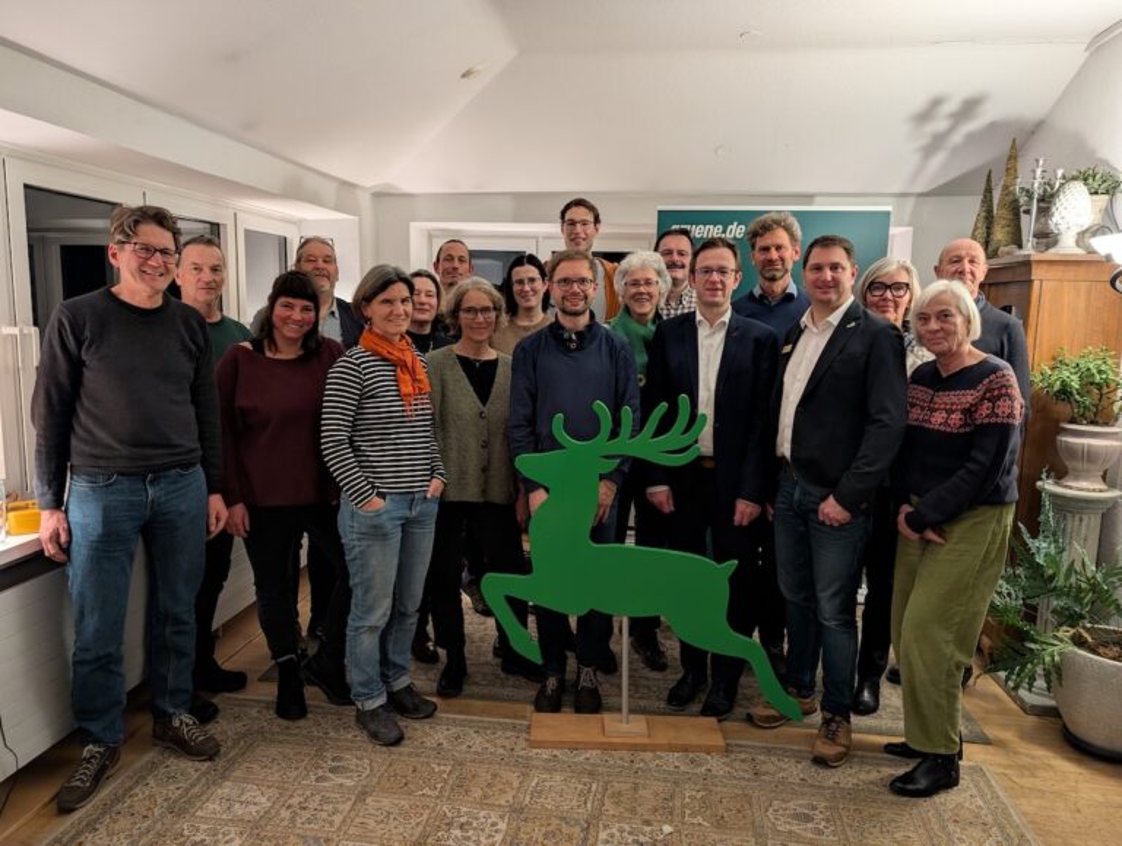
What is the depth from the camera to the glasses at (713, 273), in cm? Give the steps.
Opposite edges: (695, 272), (736, 272)
Actual span across the line of sight: about 15.1 cm
Span in the image = 736 - 695 = 41 px
Focal length: about 780 px
Distance = focal length * actual span / span in the image = 780 * 15.1 / 41 = 287.3 cm
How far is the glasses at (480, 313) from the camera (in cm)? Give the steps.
Opposite edges: (460, 312), (495, 312)
Actual span across the line of sight: about 13.6 cm
Span in the image = 495 - 460 = 35 px
Distance = focal length * actual span / span in the image = 780 * 13.6 / 35 = 303.1 cm
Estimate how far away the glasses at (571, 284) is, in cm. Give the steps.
Opposite edges: (550, 283), (596, 285)
Actual span across the line of sight: about 16.8 cm
Span in the image = sqrt((596 - 550)^2 + (285 - 283)^2) = 46 px
Distance = focal length * actual span / span in the image = 780 * 16.8 / 46 = 284.9 cm
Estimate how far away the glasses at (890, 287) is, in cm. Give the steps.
Opposite edges: (865, 289), (910, 290)
Actual span across the line of sight: about 16.5 cm
Span in the image = sqrt((910 - 865)^2 + (290 - 289)^2) = 45 px
Distance = focal length * actual span / span in the image = 780 * 16.5 / 45 = 286.0 cm
